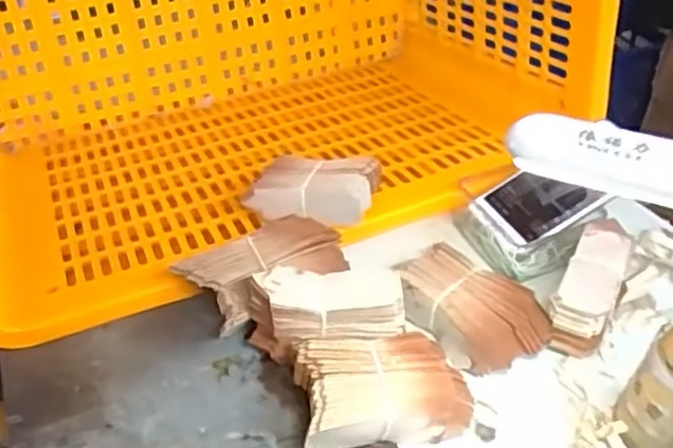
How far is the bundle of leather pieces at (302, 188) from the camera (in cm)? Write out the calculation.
Edges: (247, 190), (374, 191)
Physical size ≈ 11.7 cm
Size in pixels = sqrt((374 - 247)^2 + (191 - 190)^2) = 127 px
Focal length ≈ 700 px
Depth = focal length * physical size / size in pixels = 700 * 11.7 / 127 = 64.5 cm
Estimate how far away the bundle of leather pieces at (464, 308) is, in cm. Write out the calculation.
Edges: (422, 251), (530, 355)
Physical size ≈ 12.0 cm
Size in pixels = sqrt((530 - 422)^2 + (355 - 251)^2) = 150 px
Depth = focal length * physical size / size in pixels = 700 * 12.0 / 150 = 56.0 cm
